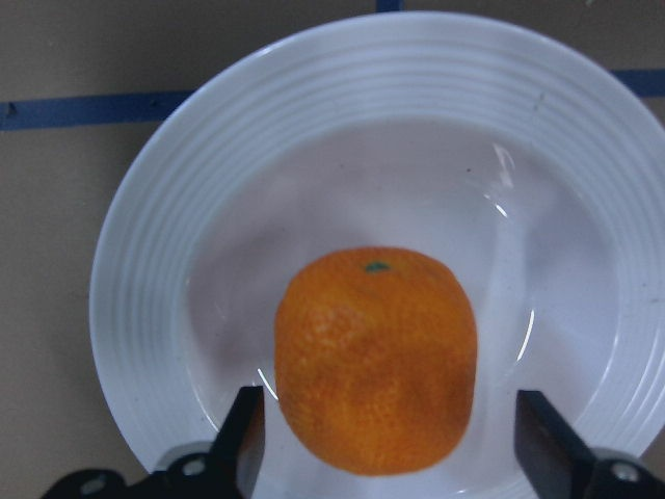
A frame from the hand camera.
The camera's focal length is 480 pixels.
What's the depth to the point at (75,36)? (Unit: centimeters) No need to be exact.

17 cm.

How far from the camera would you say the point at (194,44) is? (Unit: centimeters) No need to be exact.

18 cm.

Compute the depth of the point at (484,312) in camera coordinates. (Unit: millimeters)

210 mm.

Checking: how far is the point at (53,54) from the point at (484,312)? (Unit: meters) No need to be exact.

0.20 m.

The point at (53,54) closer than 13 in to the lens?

Yes.

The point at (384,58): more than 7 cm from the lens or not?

Yes.

